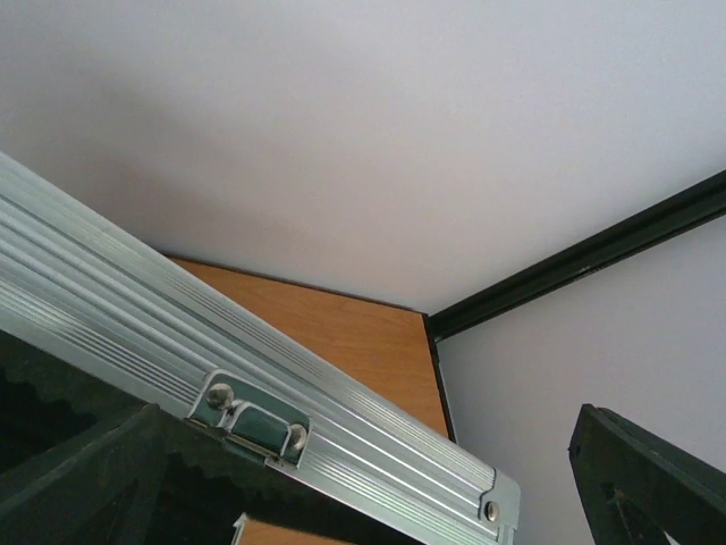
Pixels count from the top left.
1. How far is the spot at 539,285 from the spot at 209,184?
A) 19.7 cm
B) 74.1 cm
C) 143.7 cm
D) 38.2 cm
D
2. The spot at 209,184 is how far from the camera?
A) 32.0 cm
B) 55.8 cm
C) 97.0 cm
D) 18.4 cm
A
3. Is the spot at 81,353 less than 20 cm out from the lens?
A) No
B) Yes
B
